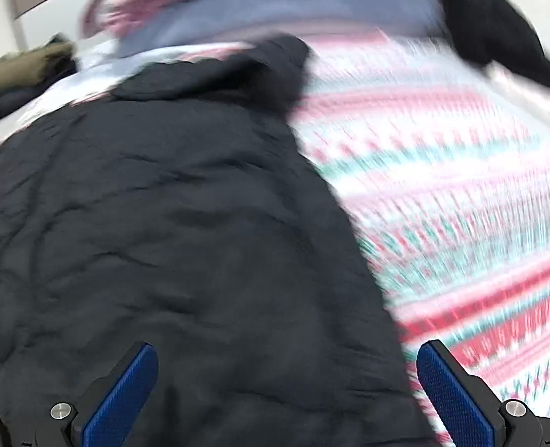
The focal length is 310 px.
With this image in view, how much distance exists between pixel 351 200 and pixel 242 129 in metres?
0.124

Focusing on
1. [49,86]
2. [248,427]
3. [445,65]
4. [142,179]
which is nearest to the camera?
[248,427]

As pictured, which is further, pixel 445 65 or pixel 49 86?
pixel 49 86

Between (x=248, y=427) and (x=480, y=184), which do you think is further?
(x=480, y=184)

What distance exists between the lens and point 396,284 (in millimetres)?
178

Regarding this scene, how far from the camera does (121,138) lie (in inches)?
12.23

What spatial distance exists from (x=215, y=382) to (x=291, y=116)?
268mm

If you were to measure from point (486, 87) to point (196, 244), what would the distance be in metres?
0.511

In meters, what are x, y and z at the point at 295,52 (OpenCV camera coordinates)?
(0.023, -0.216, 0.351)

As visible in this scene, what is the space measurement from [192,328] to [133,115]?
0.313 m

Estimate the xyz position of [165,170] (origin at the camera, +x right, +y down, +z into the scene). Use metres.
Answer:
(-0.093, -0.045, 0.251)

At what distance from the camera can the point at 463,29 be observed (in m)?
0.460

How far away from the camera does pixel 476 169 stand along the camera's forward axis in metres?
0.248

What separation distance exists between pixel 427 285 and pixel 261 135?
0.615 feet

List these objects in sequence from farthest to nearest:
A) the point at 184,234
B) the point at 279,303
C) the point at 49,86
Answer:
1. the point at 49,86
2. the point at 184,234
3. the point at 279,303

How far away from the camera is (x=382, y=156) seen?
26.3cm

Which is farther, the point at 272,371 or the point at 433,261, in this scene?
the point at 433,261

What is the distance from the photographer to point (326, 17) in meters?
0.574

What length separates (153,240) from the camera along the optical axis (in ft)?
0.627

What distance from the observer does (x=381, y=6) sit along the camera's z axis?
1.820 feet

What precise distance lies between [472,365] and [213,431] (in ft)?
0.491

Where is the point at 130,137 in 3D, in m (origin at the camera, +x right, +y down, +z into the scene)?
(-0.157, -0.096, 0.306)

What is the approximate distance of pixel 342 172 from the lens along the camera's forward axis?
0.249 metres
